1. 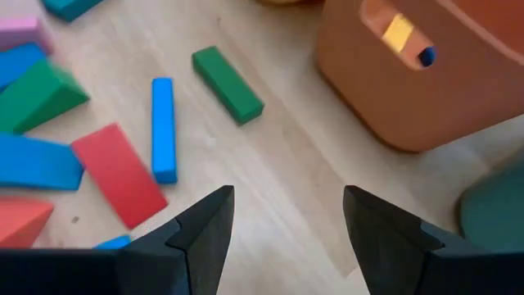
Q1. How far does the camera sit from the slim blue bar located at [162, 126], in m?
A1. approx. 0.181 m

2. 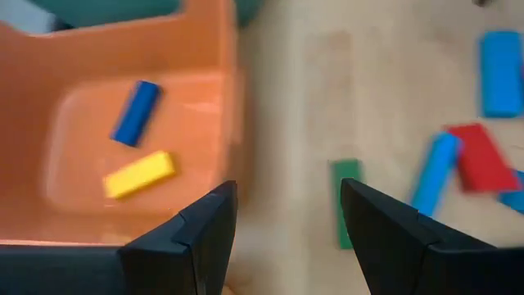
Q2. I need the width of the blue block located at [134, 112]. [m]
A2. approx. 0.027 m

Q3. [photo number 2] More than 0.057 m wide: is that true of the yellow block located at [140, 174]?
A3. no

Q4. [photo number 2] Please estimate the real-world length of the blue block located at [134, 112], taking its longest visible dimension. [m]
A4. approx. 0.070 m

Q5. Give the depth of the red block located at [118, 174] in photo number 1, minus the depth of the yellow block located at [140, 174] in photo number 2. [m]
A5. -0.094 m

